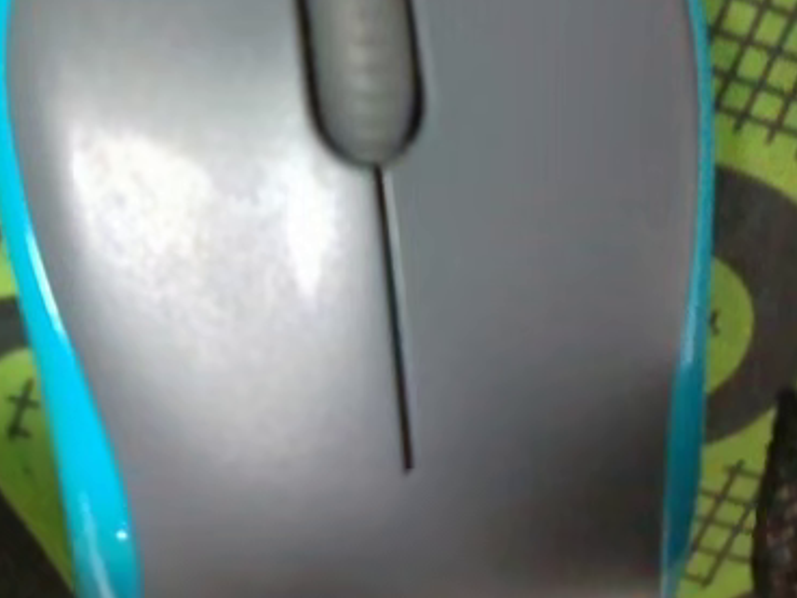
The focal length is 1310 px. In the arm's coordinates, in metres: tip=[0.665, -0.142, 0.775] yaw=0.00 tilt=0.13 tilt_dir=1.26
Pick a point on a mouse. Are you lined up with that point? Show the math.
Mouse: pixel (355, 266)
Where the gripper would land: (245, 485)
Offset right in the picture ≈ 0.006 m
Offset up in the picture ≈ 0.027 m
Picture right, in the arm's axes = (cos(yaw), sin(yaw)) = (cos(0.00), sin(0.00)) = (1.000, 0.000)
Picture up, in the arm's axes = (-sin(yaw), cos(yaw)) = (0.000, 1.000)
Move = offset right * picture right + offset up * picture up = 0.006 * (1.000, 0.000) + 0.027 * (0.000, 1.000) = (0.006, 0.027) m
New position = tip + move = (0.665, -0.142) + (0.006, 0.027) = (0.671, -0.115) m
Distance to move = sqrt(0.006^2 + 0.027^2) = 0.028 m
Lined up (within 0.02 m)? 0.028 >= 0.02, so no
